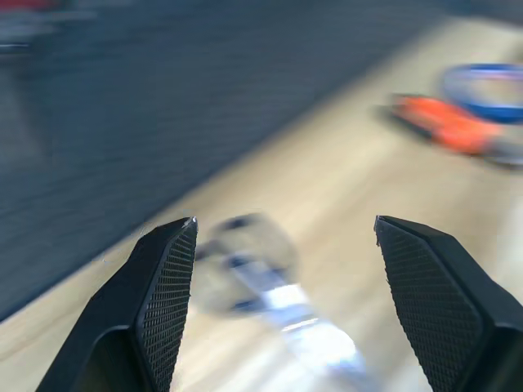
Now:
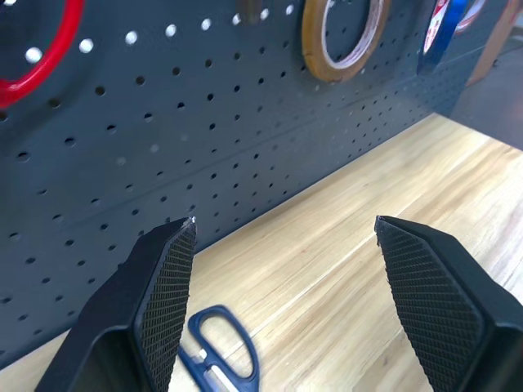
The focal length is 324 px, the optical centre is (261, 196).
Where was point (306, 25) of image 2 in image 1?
out of view
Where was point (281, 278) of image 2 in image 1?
[300, 194]
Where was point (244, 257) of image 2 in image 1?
[262, 179]
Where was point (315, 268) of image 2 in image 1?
[333, 181]
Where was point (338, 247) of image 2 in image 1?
[355, 161]
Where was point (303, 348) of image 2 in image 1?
[326, 252]
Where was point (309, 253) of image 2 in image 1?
[326, 169]
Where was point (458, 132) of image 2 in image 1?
[481, 35]
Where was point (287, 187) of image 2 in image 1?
[298, 109]
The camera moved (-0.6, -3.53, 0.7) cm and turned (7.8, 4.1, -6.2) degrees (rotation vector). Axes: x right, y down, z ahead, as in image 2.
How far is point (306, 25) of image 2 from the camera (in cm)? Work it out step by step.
In image 1: out of view, so can't triangulate
Estimated depth ≈ 24.1 cm
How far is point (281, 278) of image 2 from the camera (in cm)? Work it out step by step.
In image 1: (300, 194)
Lens distortion: small
With the camera's turn undone = (300, 194) rotated by (-7.8, -4.1, 6.2) degrees = (274, 241)
Parallax in y = 241 - 278 = -37 px
Pixels from centre = 241 - 196 = 45 px
Depth = (focal length × move down - pixels from centre × move ahead) / parallax = (324 × (-3.53) - 45 × 0.7) / (-37) = (-1143.72 - 31.5) / (-37) = -1175.22 / (-37) = 31.8 cm
